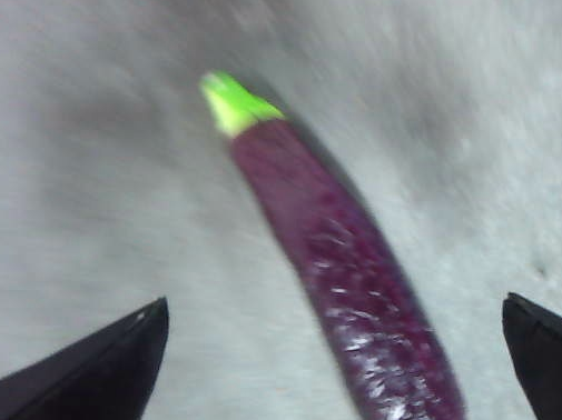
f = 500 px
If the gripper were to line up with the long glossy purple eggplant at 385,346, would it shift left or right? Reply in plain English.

Right, no doubt.

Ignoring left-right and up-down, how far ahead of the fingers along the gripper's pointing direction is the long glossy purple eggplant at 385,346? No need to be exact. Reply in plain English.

4 centimeters from the fingertips.

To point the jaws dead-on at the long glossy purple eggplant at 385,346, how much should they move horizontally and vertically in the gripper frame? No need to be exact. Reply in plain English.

It's 2 centimeters right and 4 centimeters down in the gripper's frame.

